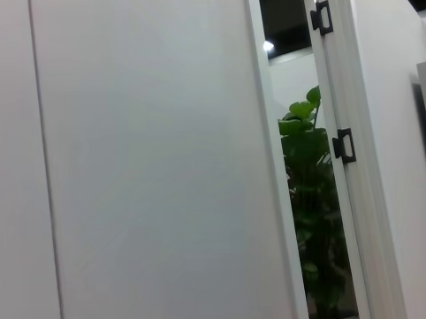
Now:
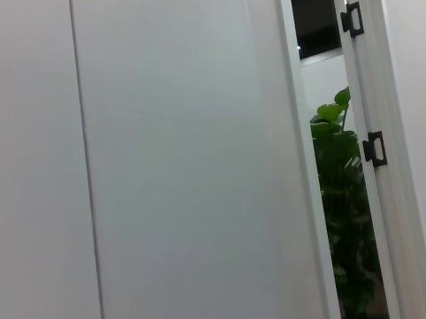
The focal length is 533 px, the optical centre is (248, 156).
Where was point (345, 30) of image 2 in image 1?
[314, 28]
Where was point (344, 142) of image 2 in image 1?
[315, 140]
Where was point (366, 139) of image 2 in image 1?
[335, 136]
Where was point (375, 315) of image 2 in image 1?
[345, 309]
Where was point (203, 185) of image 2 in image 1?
[168, 181]
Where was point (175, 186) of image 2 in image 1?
[138, 183]
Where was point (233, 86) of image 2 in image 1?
[199, 82]
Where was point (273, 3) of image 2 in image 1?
[240, 0]
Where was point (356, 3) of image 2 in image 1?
[325, 2]
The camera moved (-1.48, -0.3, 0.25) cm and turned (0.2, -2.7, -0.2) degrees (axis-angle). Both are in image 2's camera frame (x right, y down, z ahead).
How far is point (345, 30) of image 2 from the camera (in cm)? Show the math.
In image 1: (314, 28)
Lens distortion: small
Corrected for the turn = (314, 28) rotated by (-0.2, 2.7, 0.2) degrees = (340, 29)
Parallax in x = 340 - 345 = -5 px, too small to triangulate
Estimated depth ~ 189.4 cm
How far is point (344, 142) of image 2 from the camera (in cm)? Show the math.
In image 1: (315, 140)
Lens distortion: small
Corrected for the turn = (315, 140) rotated by (-0.2, 2.7, 0.2) degrees = (341, 142)
Parallax in x = 341 - 344 = -3 px, too small to triangulate
Estimated depth ~ 285.8 cm
